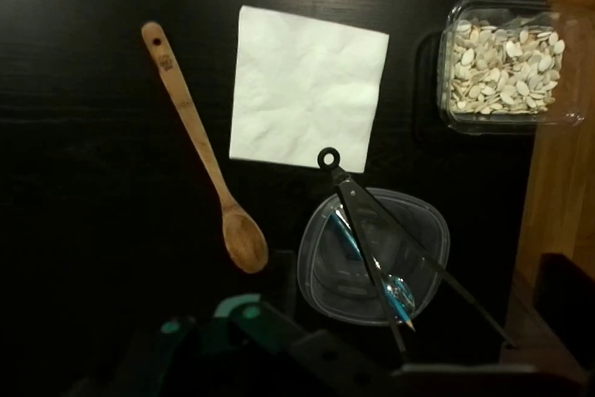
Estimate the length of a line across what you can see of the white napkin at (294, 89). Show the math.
Real span ≈ 16.8 cm
Opposite edges: (234, 82), (377, 100)
Apparent span = sqrt((377 - 234)^2 + (100 - 82)^2) = 144 px
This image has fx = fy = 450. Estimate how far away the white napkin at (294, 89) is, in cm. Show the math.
Depth = focal length * real span / apparent span = 450 * 16.8 / 144 = 52.5 cm
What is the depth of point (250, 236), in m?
0.540
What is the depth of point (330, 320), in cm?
60.8
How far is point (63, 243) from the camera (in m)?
0.514
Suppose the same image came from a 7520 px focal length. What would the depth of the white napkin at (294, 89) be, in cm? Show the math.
Depth = focal length * real span / apparent span = 7520 * 16.8 / 144 = 877.3 cm
